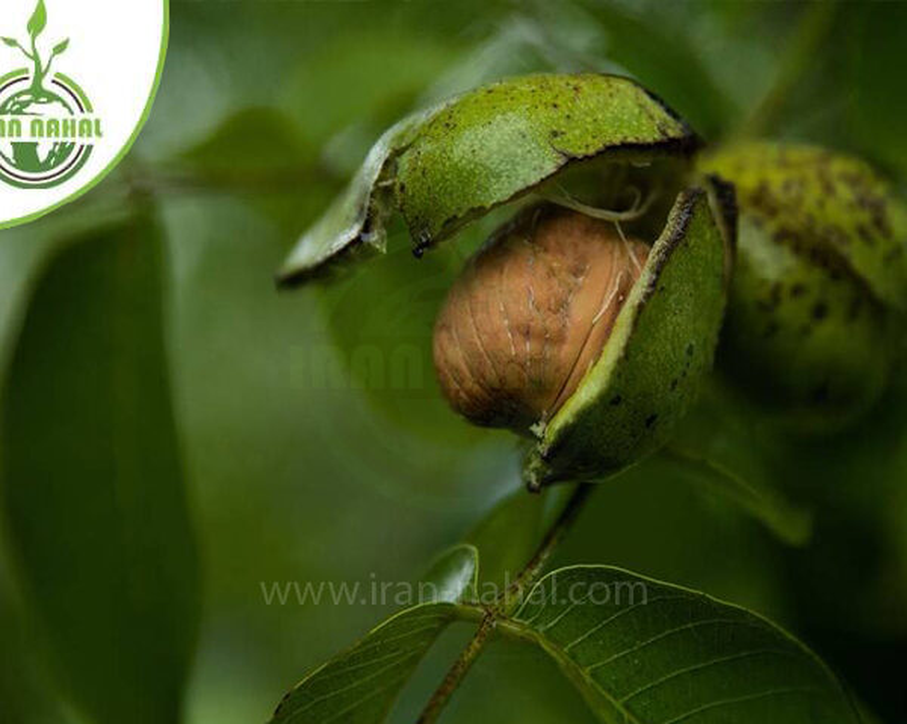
From the spot at pixel 479,136 to the unripe walnut seen at 532,316 it is 1.0 inches.
From the spot at pixel 764,290 to the spot at pixel 123,564 it is 4.7 inches.
Comparing how far the spot at pixel 479,136 and the spot at pixel 123,564 are from the camera, the nearer is the spot at pixel 479,136.
For the unripe walnut seen at 532,316 versus the spot at pixel 764,290, closer to the camera is the unripe walnut seen at 532,316.
In this image, the depth of the spot at pixel 635,617 is roughly 10.3 inches.
